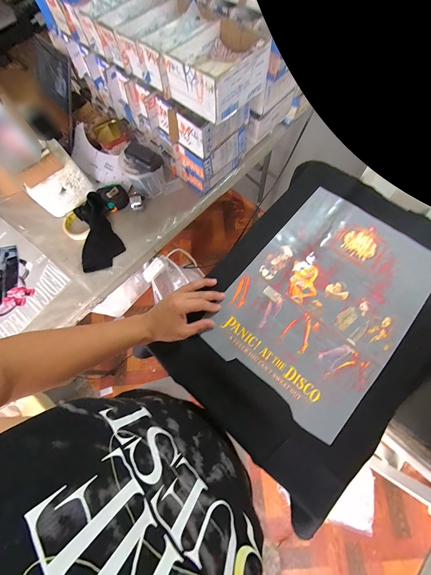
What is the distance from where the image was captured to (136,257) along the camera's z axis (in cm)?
67.5

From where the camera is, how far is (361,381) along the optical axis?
0.415 meters

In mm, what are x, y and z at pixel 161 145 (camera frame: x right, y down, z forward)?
(-146, -388, 665)

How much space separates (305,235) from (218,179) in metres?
0.357

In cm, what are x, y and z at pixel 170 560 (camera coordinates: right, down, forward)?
(-3.3, 19.9, 17.8)

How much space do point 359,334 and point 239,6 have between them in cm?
65.3

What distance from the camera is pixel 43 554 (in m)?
0.126

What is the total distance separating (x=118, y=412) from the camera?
25.7 cm

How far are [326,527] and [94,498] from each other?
4.729 feet

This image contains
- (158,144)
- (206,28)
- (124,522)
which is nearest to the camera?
(124,522)

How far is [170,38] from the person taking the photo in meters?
0.470

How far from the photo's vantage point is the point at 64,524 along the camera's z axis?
0.141 meters

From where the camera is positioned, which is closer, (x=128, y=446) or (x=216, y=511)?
(x=128, y=446)

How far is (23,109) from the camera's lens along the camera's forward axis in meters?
0.579

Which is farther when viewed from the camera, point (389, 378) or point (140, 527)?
point (389, 378)

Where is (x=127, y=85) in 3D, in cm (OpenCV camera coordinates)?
(-20.4, -47.0, 56.9)

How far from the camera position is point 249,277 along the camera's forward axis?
49.1 centimetres

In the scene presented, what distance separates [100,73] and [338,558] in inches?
76.44

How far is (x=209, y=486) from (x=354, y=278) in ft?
1.385

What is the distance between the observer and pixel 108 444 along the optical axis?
0.206 meters

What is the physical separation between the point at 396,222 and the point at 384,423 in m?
0.425

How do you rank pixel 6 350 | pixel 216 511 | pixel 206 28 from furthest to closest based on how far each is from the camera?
pixel 206 28 → pixel 6 350 → pixel 216 511

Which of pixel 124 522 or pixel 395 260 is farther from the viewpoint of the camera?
pixel 395 260
